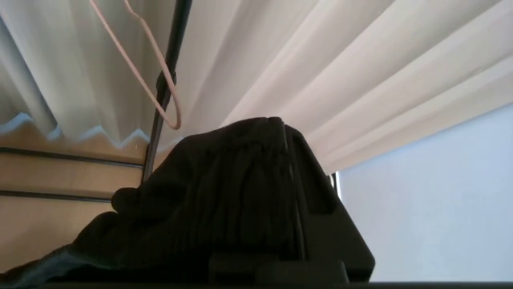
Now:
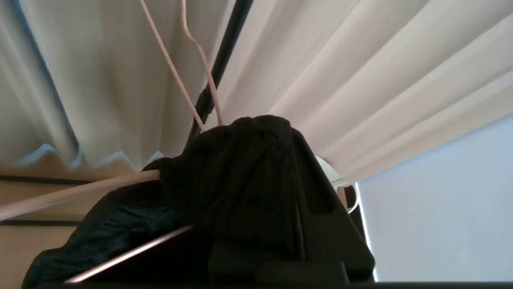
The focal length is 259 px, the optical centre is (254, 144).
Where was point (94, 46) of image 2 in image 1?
[61, 18]
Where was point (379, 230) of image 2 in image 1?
[353, 220]
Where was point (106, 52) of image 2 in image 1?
[74, 25]
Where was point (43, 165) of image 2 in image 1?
[20, 136]
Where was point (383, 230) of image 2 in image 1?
[357, 220]
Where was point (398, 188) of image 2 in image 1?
[375, 180]
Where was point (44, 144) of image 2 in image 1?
[21, 114]
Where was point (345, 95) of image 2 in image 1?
[320, 85]
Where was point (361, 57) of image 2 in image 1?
[335, 47]
